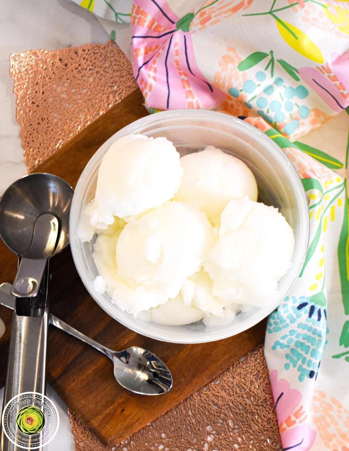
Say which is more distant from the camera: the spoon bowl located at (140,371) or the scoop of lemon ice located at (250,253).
The spoon bowl
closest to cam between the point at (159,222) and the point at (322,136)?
The point at (159,222)
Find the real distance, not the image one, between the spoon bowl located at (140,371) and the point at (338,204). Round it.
About 0.18 m
